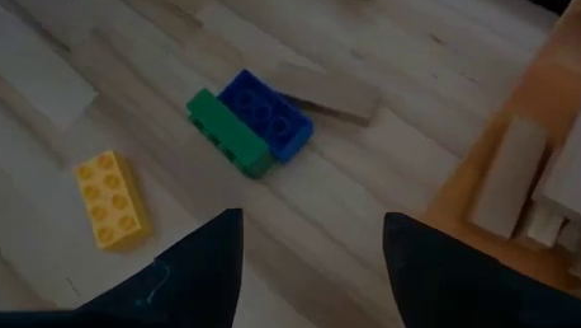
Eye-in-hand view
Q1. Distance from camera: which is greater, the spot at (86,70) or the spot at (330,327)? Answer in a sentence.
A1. The spot at (86,70) is the more distant one.

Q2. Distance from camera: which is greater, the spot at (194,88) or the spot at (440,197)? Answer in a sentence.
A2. The spot at (194,88) is the more distant one.

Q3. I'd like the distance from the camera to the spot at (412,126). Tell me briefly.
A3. Roughly 28.6 cm.

